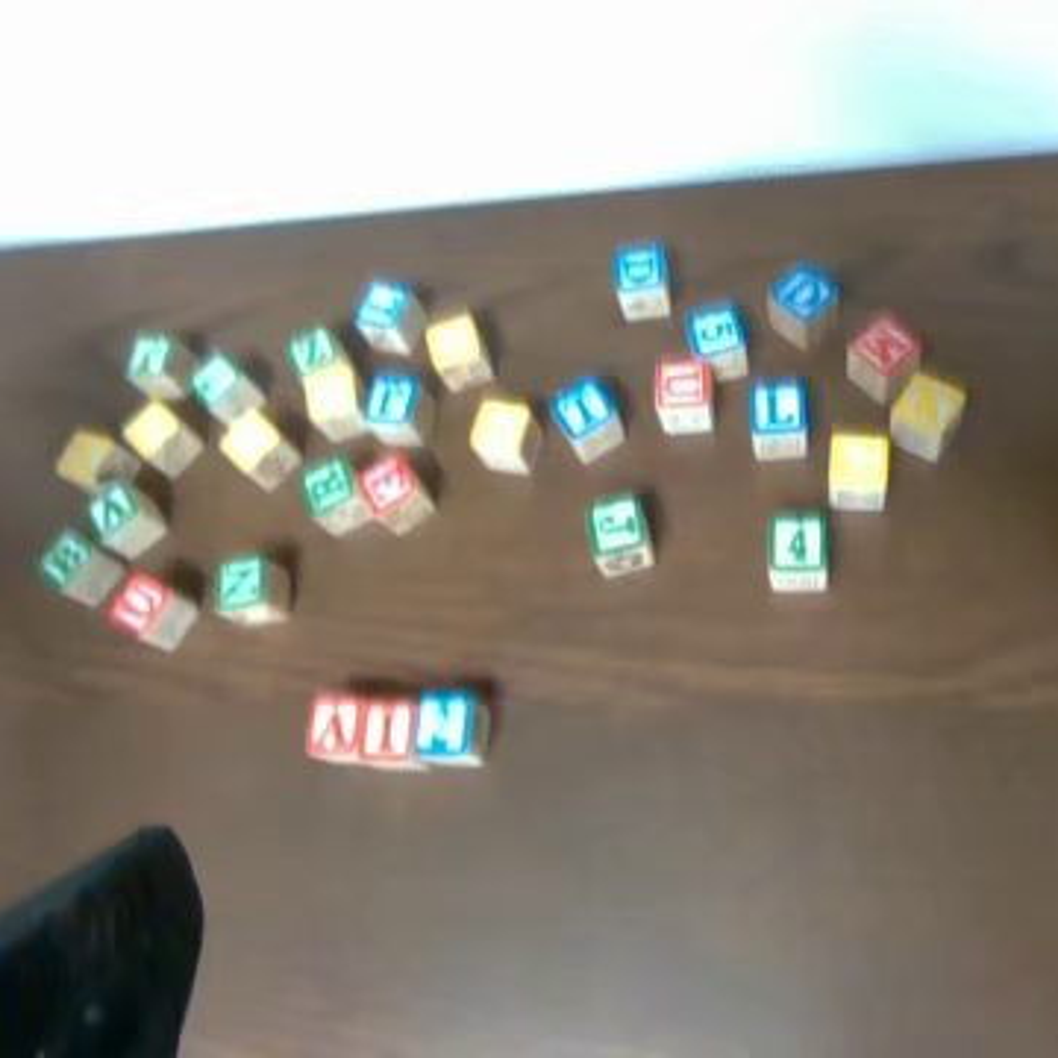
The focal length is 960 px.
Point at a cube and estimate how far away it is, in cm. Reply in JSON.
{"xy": [586, 415], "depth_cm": 54.9}
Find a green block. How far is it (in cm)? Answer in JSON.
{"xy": [618, 527], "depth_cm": 51.9}
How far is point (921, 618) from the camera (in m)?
0.503
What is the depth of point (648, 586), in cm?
53.5
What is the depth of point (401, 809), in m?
0.509
